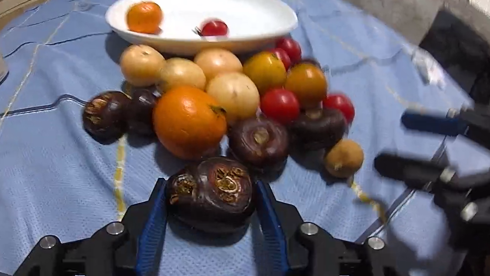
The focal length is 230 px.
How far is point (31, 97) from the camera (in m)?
0.196
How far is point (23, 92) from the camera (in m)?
0.203
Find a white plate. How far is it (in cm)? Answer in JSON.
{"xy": [253, 8], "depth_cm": 34.1}
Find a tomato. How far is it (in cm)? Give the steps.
Pixel: (214, 28)
Endpoints: (198, 27), (228, 27)
Apparent size = 228 - 198 = 30 px
Real size ≈ 3.2 cm
Depth = focal length × real size / apparent size = 230 × 3.2 / 30 = 24.5 cm
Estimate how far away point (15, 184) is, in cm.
12.4
